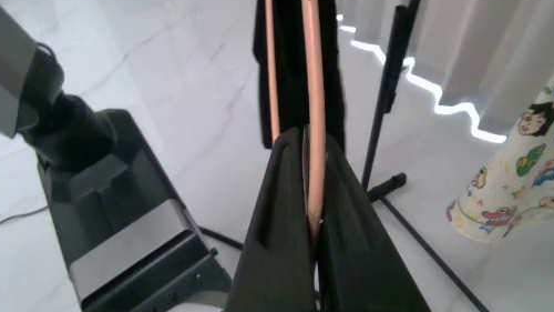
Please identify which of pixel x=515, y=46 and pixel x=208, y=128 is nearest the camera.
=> pixel x=515, y=46
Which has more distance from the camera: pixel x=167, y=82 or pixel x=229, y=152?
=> pixel x=167, y=82
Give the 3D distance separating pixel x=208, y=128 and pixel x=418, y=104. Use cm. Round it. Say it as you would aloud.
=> eighty-nine centimetres
